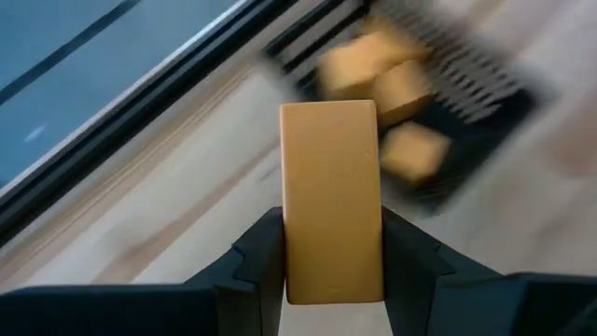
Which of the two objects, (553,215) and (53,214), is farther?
(53,214)

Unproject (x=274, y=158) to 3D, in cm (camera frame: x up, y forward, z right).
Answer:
(1.0, 23.9, -2.0)

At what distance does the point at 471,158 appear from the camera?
0.619ft

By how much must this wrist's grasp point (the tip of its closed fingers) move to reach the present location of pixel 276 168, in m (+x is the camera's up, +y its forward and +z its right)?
(0.021, 0.127, -0.029)

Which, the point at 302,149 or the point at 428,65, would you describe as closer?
the point at 302,149

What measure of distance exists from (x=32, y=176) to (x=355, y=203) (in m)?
0.27

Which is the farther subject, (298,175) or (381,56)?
(381,56)

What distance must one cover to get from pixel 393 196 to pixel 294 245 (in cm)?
15.1

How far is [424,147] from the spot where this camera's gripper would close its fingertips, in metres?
0.12

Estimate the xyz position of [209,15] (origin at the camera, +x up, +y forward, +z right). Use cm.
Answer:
(75.8, 146.2, -44.5)

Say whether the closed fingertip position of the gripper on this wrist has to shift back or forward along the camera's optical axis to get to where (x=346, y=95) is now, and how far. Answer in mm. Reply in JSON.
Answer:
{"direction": "forward", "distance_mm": 83}

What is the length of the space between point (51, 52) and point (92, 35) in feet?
0.72

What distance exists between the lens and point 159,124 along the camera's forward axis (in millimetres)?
258

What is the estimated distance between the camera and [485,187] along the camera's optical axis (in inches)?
8.57

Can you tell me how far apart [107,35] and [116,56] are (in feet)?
0.48

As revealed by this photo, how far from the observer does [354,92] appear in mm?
192

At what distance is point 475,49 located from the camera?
0.20 meters

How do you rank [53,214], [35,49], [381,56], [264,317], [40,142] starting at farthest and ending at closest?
[35,49] > [40,142] > [53,214] > [381,56] > [264,317]

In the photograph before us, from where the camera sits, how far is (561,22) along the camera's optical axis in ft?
0.83

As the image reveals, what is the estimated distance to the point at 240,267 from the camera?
0.211 feet

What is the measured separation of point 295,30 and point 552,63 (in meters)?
0.21

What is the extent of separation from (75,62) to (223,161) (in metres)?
1.69

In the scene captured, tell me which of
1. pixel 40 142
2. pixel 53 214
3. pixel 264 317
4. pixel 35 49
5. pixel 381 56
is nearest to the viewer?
pixel 264 317

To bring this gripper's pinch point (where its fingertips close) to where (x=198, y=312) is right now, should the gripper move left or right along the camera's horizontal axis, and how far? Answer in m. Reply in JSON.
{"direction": "left", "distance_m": 0.022}

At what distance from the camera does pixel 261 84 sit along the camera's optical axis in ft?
0.85

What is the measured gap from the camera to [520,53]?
0.25 m

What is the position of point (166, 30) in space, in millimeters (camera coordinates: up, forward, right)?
(685, 1460, -653)
